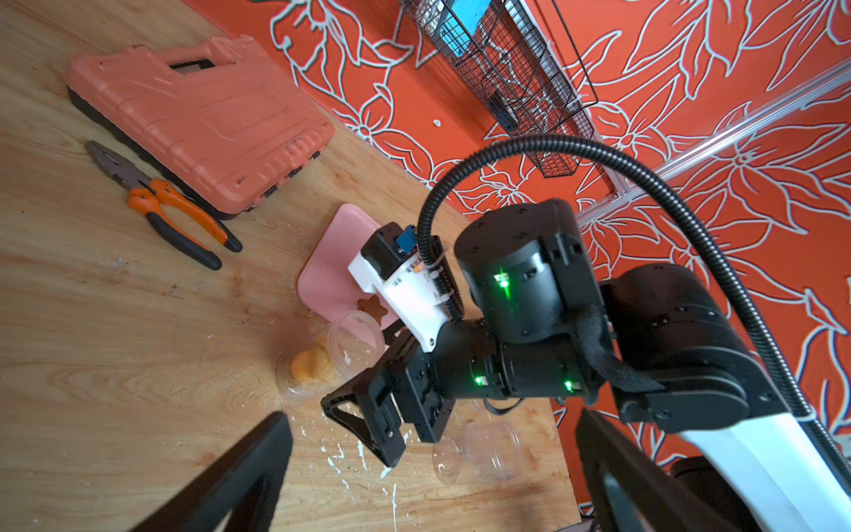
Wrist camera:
**Along the approach direction, how far must the gripper still advance to reach the jar at (332,354) in mm? Return JSON.**
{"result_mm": 156}

**Which way, and how far, should the hand shift sideways to be centered on the jar at (332,354) in mm? Return JSON. Use signs: + is right.**
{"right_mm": -95}

